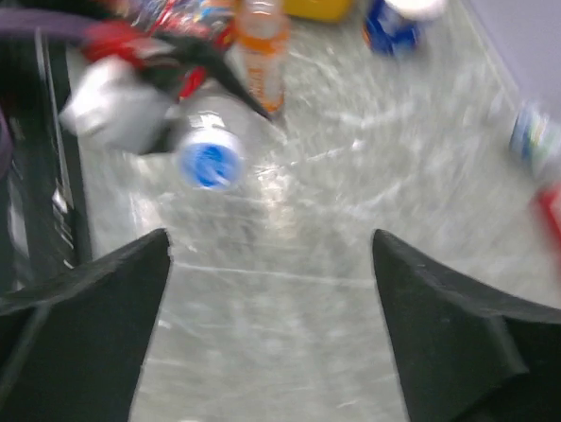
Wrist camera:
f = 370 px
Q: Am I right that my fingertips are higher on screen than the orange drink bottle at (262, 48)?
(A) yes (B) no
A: B
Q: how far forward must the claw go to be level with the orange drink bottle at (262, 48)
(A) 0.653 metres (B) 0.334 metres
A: B
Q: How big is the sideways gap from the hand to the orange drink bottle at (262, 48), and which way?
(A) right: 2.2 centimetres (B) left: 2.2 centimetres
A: B
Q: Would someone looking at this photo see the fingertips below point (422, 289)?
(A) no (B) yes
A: A
